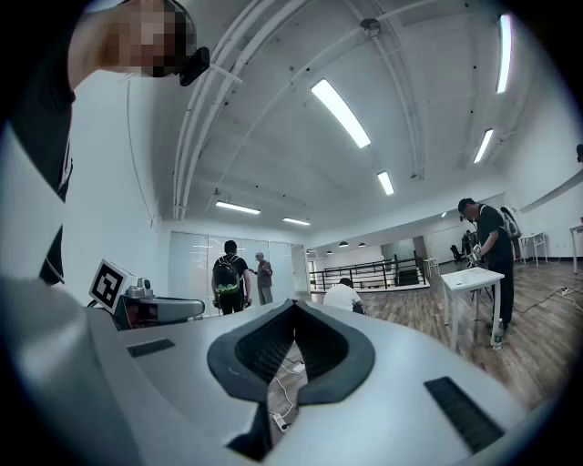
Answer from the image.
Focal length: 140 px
(1) What's the spatial distance between the spot at (397, 196) and the spot at (189, 269)?
Options: 11.35 m | 6.75 m
Solution: 6.75 m
(2) What's the spatial distance between the spot at (187, 166) and the spot at (255, 137)?
Options: 1.63 m | 2.65 m
Solution: 1.63 m
(3) What's the spatial distance between the spot at (331, 278) and the spot at (341, 190)?
Options: 1.80 m | 3.76 m
Solution: 3.76 m
